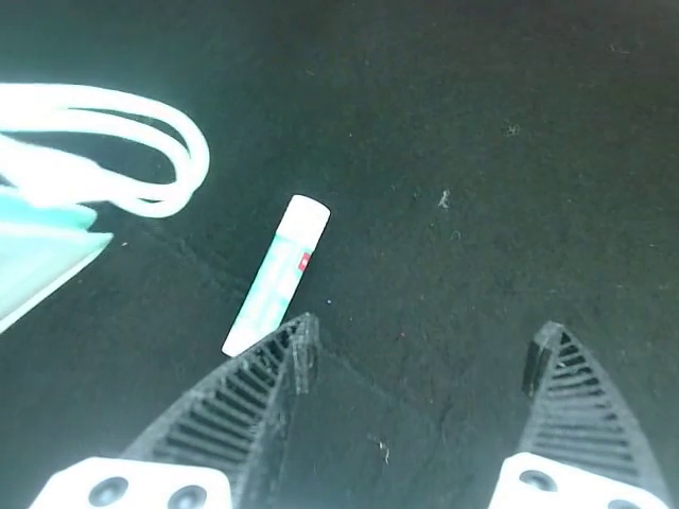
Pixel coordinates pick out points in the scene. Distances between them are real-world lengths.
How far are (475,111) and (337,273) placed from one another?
12.0 centimetres

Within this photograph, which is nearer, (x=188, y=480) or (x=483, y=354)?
(x=188, y=480)

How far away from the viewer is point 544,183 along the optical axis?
0.254 meters

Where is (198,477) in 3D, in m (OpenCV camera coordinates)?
(-0.021, 0.035, 0.074)

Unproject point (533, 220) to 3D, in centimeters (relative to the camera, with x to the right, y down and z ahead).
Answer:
(10.3, -1.4, 25.0)

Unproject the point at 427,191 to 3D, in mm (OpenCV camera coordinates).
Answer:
(50, -30, 260)

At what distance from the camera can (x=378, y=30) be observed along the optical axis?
29.0 cm

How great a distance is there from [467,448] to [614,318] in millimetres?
95

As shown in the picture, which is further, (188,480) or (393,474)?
(393,474)

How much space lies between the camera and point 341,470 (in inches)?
8.64

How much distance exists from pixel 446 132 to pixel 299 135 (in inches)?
3.22

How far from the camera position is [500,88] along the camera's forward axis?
0.271 metres

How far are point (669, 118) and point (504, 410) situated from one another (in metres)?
0.176

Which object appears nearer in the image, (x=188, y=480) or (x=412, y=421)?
(x=188, y=480)

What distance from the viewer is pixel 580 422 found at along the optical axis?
9.0cm

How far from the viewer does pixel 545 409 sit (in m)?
0.094

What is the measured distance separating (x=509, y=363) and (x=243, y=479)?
0.181 m

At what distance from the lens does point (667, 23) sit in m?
0.266

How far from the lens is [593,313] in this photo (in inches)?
9.26

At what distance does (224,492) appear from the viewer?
7.4 cm

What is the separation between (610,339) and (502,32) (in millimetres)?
179
